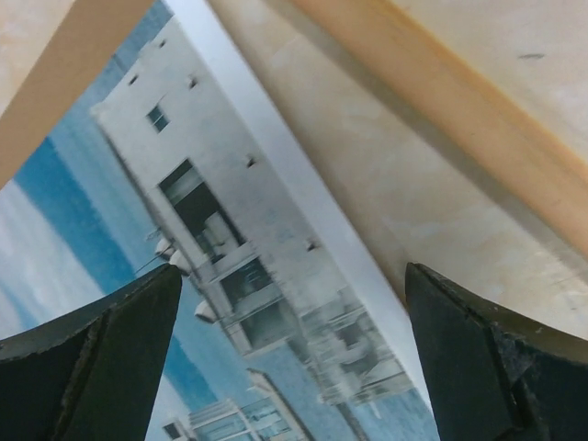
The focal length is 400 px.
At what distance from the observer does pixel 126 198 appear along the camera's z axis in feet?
0.615

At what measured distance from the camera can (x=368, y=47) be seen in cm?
13.7

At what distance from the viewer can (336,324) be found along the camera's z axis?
0.164 meters

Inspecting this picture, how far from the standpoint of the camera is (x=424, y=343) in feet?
0.423

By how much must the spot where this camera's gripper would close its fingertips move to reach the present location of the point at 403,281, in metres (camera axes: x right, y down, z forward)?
(0.043, 0.004, 0.003)

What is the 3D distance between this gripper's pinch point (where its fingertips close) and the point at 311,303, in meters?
0.024

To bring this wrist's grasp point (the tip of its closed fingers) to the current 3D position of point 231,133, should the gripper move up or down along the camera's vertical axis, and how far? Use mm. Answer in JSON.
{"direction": "up", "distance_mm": 54}

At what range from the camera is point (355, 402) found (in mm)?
170

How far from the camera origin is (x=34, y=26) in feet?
0.614

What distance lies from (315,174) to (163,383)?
5.57 inches

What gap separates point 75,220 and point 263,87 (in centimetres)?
12.4

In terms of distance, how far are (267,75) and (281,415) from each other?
5.93 inches

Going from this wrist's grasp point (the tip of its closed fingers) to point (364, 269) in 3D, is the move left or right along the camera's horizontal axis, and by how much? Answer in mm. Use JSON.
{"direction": "right", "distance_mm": 28}

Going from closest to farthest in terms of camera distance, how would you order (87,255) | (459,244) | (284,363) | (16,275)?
1. (459,244)
2. (284,363)
3. (87,255)
4. (16,275)

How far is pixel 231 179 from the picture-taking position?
0.543 ft

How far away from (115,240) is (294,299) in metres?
0.096

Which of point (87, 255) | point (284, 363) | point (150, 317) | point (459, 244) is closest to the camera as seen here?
point (150, 317)

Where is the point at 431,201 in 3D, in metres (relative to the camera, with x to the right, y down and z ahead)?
(0.049, -0.007, 0.142)

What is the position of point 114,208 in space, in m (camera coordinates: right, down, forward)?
(-0.087, -0.006, 0.192)

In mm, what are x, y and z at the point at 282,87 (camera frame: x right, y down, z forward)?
(-4, -51, 151)

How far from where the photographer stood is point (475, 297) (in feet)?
0.359

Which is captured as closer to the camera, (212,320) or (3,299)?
(212,320)

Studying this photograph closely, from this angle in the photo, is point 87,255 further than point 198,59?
Yes

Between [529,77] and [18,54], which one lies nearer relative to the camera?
[529,77]

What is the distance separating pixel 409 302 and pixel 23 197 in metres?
0.207

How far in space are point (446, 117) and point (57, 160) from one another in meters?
0.183

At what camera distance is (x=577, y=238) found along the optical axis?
0.420 feet
